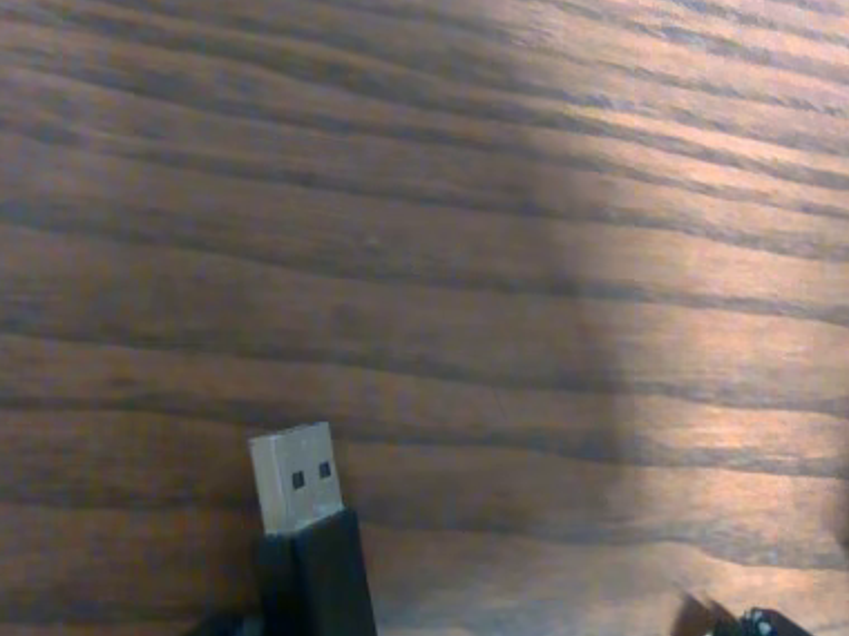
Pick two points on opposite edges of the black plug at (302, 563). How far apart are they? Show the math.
Physical size ~ 1.3 cm
Opposite edges: (262, 570), (364, 553)
Size in the image = sqrt((364 - 262)**2 + (570 - 553)**2) = 103 px
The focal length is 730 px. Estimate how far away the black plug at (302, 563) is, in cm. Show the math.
Distance from the camera = focal length * physical size / size in the image = 730 * 1.3 / 103 = 9.2 cm
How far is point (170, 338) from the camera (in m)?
0.093
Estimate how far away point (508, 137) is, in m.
0.112
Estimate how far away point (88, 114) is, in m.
0.089
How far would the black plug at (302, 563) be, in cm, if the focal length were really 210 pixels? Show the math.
Distance from the camera = focal length * physical size / size in the image = 210 * 1.3 / 103 = 2.7 cm
